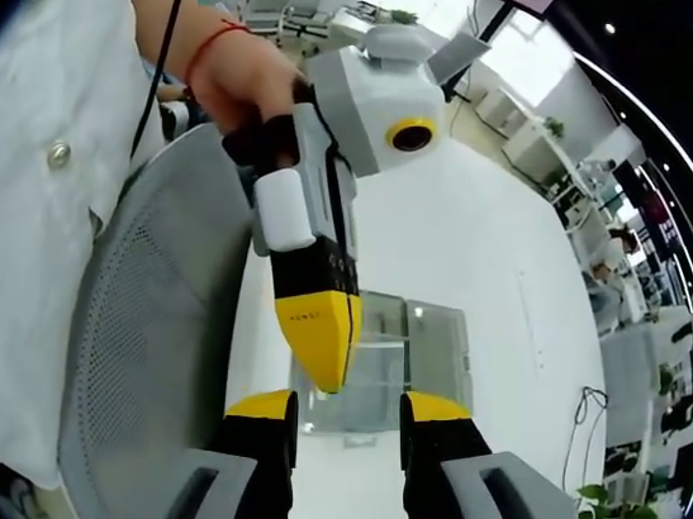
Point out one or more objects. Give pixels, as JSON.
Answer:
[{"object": "red string bracelet", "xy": [203, 47]}]

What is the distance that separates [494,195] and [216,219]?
741mm

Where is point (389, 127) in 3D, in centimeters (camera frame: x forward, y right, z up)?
(12.5, 2.2, 6.8)

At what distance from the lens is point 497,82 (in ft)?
11.776

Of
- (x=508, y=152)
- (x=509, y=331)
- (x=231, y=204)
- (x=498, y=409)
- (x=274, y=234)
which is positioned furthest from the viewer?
(x=508, y=152)

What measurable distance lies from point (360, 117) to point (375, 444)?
12.93 inches

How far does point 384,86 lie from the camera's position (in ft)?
0.342

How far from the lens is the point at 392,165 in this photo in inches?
6.33

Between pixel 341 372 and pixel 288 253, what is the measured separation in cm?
5.7

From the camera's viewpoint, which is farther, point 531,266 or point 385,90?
point 531,266

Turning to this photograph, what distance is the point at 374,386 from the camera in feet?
0.989

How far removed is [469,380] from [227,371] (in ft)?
1.052

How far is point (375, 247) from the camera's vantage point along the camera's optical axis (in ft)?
1.353

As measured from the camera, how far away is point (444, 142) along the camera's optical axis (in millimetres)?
736

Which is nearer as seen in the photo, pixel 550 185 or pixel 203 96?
pixel 203 96

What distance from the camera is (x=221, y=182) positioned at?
271 mm

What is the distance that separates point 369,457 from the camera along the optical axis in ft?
0.833

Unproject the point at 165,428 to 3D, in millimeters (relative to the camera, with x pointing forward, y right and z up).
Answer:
(162, -163, -148)
